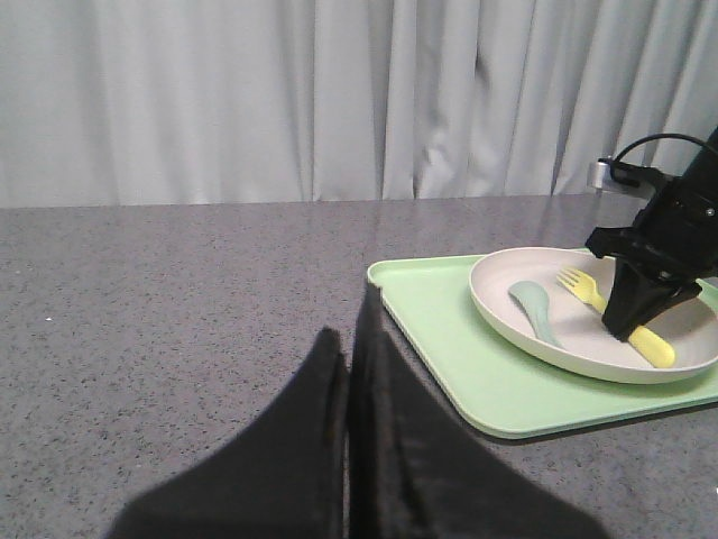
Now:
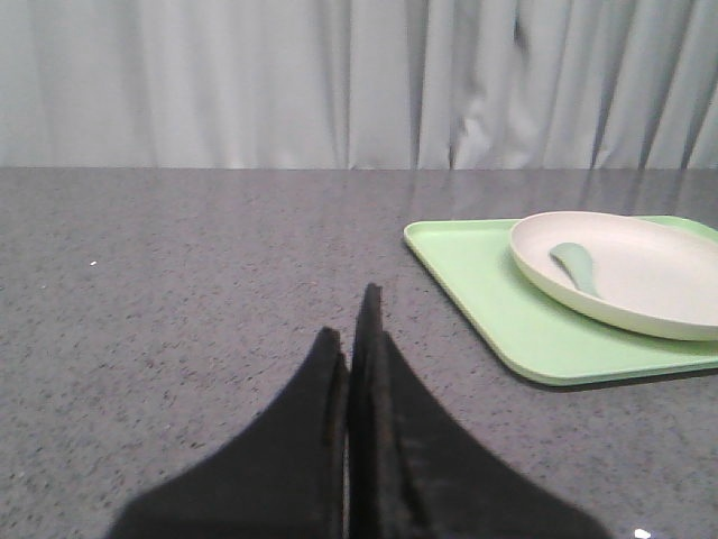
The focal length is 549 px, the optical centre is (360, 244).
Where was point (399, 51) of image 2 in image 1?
[361, 85]
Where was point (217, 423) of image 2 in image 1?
hidden
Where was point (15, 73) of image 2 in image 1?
out of view
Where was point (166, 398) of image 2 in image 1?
[120, 472]
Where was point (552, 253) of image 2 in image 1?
[510, 292]
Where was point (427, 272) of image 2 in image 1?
[389, 316]
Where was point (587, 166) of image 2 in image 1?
[547, 193]
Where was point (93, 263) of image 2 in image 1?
[48, 319]
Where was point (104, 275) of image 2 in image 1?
[59, 333]
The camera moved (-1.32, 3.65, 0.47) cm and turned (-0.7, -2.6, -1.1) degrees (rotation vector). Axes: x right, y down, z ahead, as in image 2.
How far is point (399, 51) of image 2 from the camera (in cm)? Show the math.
Same point in image 1: (361, 85)
Lens distortion: small
Corrected for the turn = (361, 85) rotated by (0.7, 2.6, 1.1) degrees = (389, 78)
Disparity in y = 78 - 51 = 27 px
Pixels from centre = 78 - 244 = -166 px
Depth = (focal length * move down - pixels from centre * move ahead) / disparity = (549 * 3.65 - (-166) * 0.47) / 27 = (2003.85 - (-78.02)) / 27 = 2081.87 / 27 = 77.1 cm
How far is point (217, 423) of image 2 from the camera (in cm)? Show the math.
Same point in image 1: hidden, so can't triangulate
Depth ~ 31.6 cm
